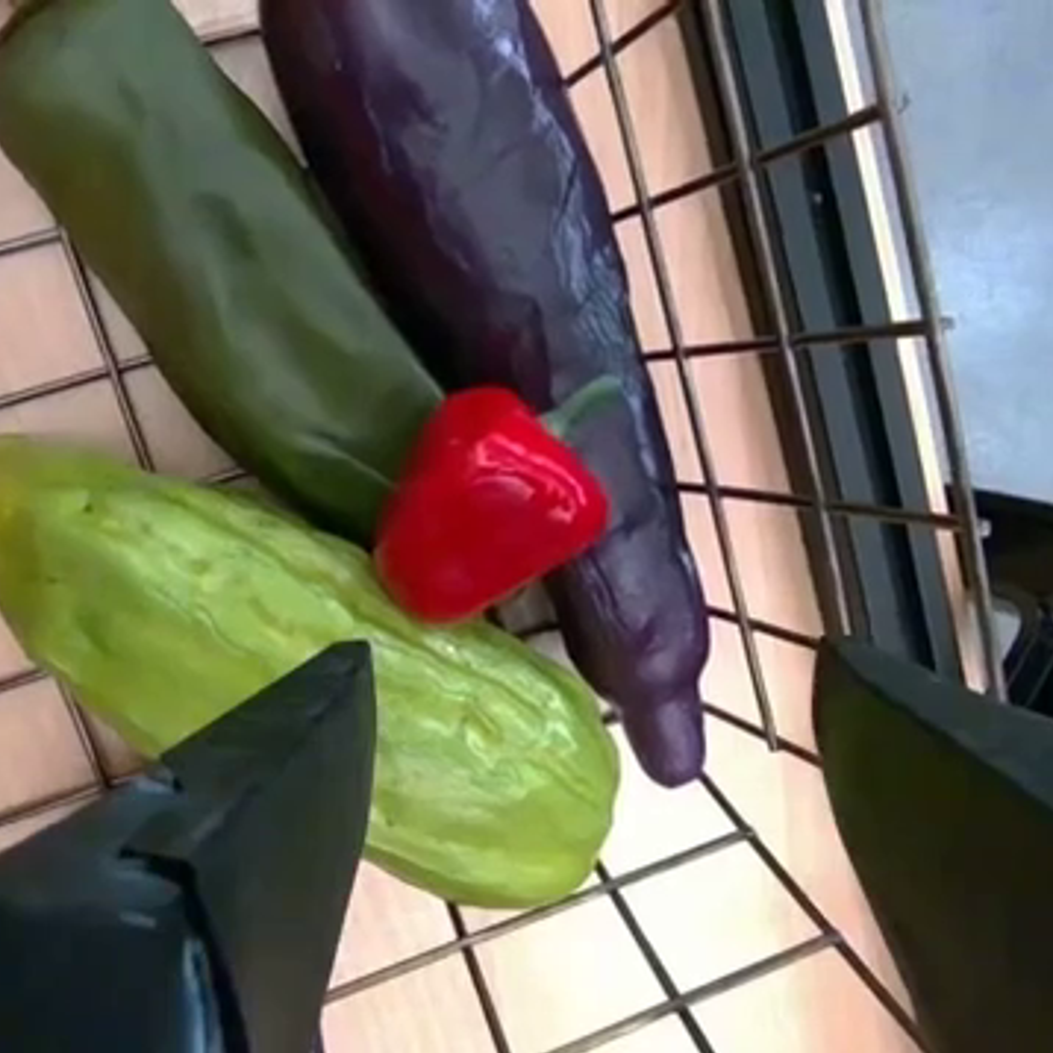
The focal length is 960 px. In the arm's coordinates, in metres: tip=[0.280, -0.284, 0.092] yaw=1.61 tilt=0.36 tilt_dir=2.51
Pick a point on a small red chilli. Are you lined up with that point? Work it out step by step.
Small red chilli: pixel (492, 492)
Going straight down, the gripper lands at: (484, 619)
Offset right in the picture ~ -0.002 m
Offset up in the picture ~ 0.022 m
Picture right, in the arm's axes = (cos(yaw), sin(yaw)) = (cos(1.61), sin(1.61)) = (-0.039, 0.999)
Picture up, in the arm's axes = (-sin(yaw), cos(yaw)) = (-0.999, -0.039)
Move = offset right * picture right + offset up * picture up = -0.002 * (-0.039, 0.999) + 0.022 * (-0.999, -0.039) = (-0.022, -0.003) m
New position = tip + move = (0.280, -0.284) + (-0.022, -0.003) = (0.258, -0.287) m
Distance to move = sqrt((-0.022)**2 + (-0.003)**2) = 0.022 m
Lined up (within 0.02 m)? 0.022 >= 0.02, so no
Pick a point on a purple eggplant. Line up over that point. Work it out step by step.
Purple eggplant: pixel (480, 295)
Going straight down, the gripper lands at: (484, 619)
Offset right in the picture ~ 0.000 m
Offset up in the picture ~ 0.053 m
Picture right, in the arm's axes = (cos(yaw), sin(yaw)) = (cos(1.61), sin(1.61)) = (-0.039, 0.999)
Picture up, in the arm's axes = (-sin(yaw), cos(yaw)) = (-0.999, -0.039)
Move = offset right * picture right + offset up * picture up = 0.000 * (-0.039, 0.999) + 0.053 * (-0.999, -0.039) = (-0.053, -0.002) m
New position = tip + move = (0.280, -0.284) + (-0.053, -0.002) = (0.227, -0.286) m
Distance to move = sqrt((-0.053)**2 + (-0.002)**2) = 0.053 m
Lined up to begin with (within 0.02 m)? 0.053 >= 0.02, so no
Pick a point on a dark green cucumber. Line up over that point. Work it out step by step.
Dark green cucumber: pixel (207, 251)
Going straight down, the gripper lands at: (484, 619)
Offset right in the picture ~ -0.044 m
Offset up in the picture ~ 0.059 m
Picture right, in the arm's axes = (cos(yaw), sin(yaw)) = (cos(1.61), sin(1.61)) = (-0.039, 0.999)
Picture up, in the arm's axes = (-sin(yaw), cos(yaw)) = (-0.999, -0.039)
Move = offset right * picture right + offset up * picture up = -0.044 * (-0.039, 0.999) + 0.059 * (-0.999, -0.039) = (-0.057, -0.046) m
New position = tip + move = (0.280, -0.284) + (-0.057, -0.046) = (0.223, -0.330) m
Distance to move = sqrt((-0.057)**2 + (-0.046)**2) = 0.073 m
Lined up to begin with (within 0.02 m)? 0.073 >= 0.02, so no
